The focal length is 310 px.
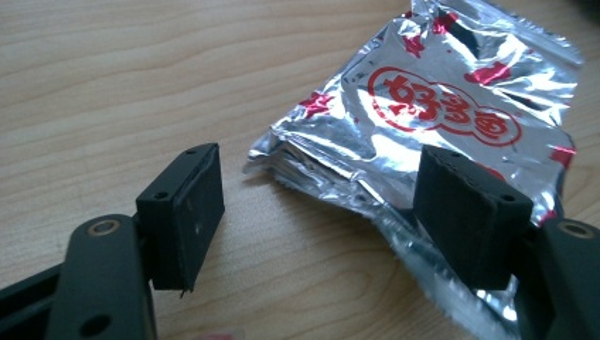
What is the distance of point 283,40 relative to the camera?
15.3 cm

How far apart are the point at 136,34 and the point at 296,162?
0.100 metres

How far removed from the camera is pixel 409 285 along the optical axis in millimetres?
110

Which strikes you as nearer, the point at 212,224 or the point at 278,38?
the point at 212,224

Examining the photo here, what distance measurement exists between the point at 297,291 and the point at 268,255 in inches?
0.61

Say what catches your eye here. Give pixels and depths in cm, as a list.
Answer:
- foil packet (432, 121): 13.3 cm

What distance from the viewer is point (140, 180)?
0.112m

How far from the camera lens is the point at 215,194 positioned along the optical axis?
9.0cm

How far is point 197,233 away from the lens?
77 millimetres

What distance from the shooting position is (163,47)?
13.9cm

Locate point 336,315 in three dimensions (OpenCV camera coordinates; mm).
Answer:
(12, 48, 102)

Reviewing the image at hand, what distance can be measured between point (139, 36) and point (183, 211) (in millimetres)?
111

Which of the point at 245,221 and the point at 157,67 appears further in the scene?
the point at 157,67

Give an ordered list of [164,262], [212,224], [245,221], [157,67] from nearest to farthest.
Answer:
[164,262] < [212,224] < [245,221] < [157,67]

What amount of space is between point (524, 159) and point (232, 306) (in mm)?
125

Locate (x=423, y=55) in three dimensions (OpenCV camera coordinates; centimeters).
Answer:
(6.4, -5.9, 15.8)

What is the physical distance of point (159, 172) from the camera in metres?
0.114

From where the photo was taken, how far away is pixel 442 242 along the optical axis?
0.082 meters
